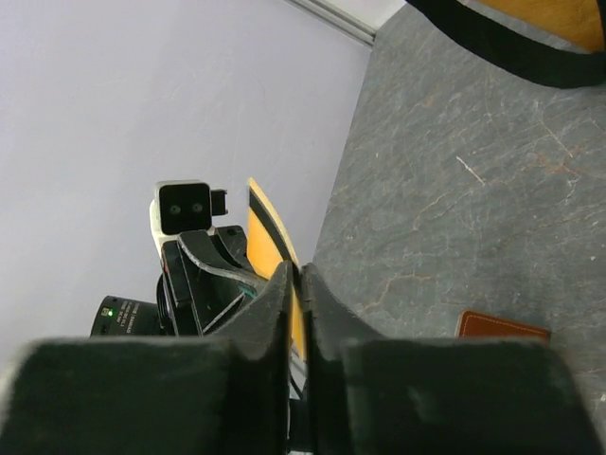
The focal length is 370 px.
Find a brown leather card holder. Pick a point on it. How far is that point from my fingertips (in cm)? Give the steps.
Where the fingertips would meet: at (296, 272), depth ~ 14.9 cm
Brown leather card holder: at (474, 324), depth ~ 34.6 cm
Forward = object depth - fingertip depth = 34.6 - 14.9 = 19.7 cm
Right of the fingertips ~ 16.5 cm
Down from the fingertips ~ 7.2 cm
Total distance = sqrt(forward**2 + right**2 + down**2) = sqrt(19.7**2 + 16.5**2 + 7.2**2) = 26.7 cm
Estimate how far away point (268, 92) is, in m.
0.791
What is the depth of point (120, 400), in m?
0.031
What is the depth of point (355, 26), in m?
0.844
